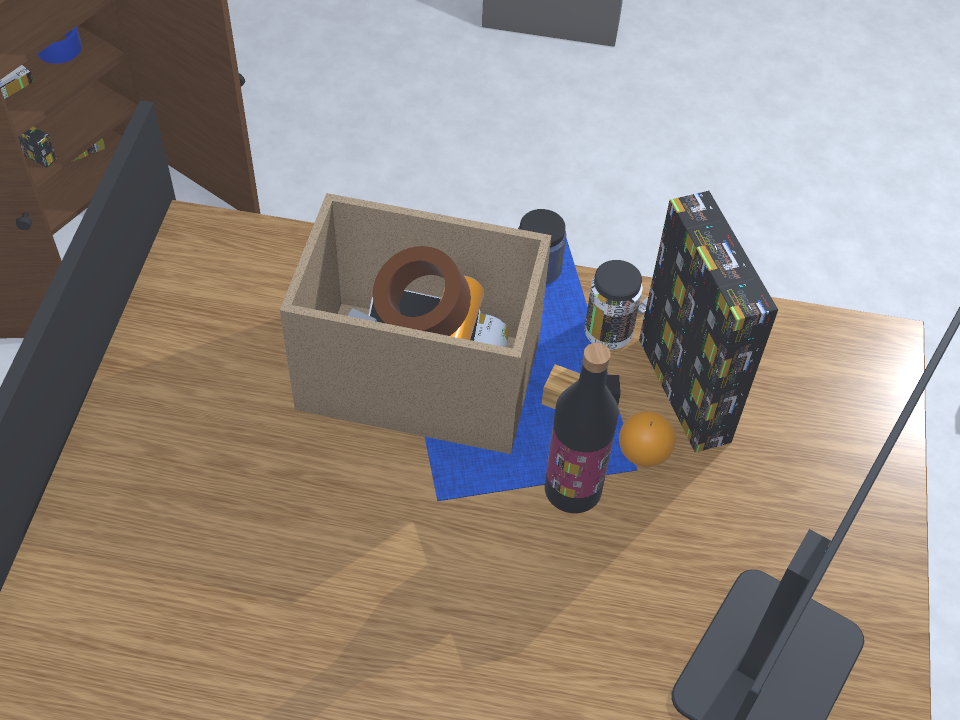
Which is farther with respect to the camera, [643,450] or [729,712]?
[643,450]

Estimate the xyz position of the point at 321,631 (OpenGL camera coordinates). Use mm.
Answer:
(-193, -330, -1592)

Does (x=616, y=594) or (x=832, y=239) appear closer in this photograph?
(x=616, y=594)

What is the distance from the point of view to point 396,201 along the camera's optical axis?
291.4cm

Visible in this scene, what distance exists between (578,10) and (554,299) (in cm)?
147.7

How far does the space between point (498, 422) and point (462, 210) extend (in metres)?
1.284

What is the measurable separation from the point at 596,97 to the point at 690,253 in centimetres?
160.4

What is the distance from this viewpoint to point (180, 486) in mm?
1703

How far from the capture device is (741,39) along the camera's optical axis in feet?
10.720

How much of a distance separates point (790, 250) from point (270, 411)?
1.489m

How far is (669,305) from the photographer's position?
5.629 ft

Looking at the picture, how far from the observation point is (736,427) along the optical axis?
1737mm

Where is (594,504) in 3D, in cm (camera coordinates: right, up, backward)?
(14.8, -18.7, -169.7)

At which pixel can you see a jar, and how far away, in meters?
[613,304], 1.764 meters

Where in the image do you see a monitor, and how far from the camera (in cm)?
(813, 641), 159.4 cm

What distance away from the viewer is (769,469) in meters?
1.746

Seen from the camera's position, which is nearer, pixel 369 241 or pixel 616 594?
pixel 616 594

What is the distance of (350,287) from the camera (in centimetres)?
184.5

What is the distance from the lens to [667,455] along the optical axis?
1705mm
